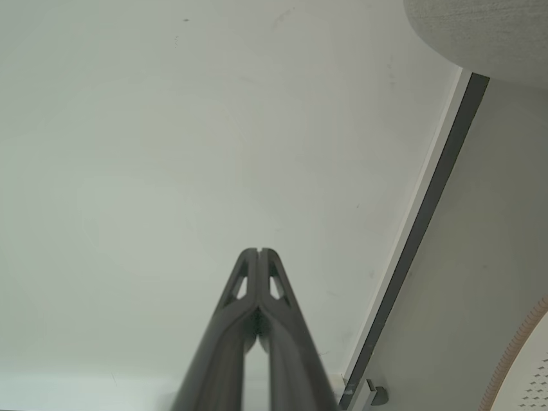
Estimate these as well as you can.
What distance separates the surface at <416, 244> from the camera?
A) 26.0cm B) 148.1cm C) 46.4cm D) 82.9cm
D
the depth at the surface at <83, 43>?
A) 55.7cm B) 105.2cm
A
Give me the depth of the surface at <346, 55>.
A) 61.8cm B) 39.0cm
A
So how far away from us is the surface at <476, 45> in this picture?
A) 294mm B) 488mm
A
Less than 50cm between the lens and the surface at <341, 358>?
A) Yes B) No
B
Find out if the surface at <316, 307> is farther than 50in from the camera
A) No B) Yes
A
